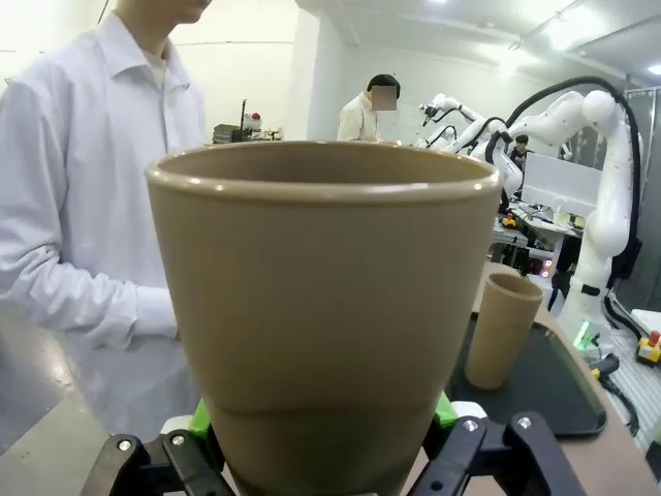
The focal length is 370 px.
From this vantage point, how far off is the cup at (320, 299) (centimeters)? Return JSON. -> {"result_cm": 5.9}
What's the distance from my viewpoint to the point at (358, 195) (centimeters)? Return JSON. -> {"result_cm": 5.2}
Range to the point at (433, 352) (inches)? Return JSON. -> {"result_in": 2.9}
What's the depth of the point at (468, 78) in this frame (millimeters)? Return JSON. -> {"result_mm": 3624}
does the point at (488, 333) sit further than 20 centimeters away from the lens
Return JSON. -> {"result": true}
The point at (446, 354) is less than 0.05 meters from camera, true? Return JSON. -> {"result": false}
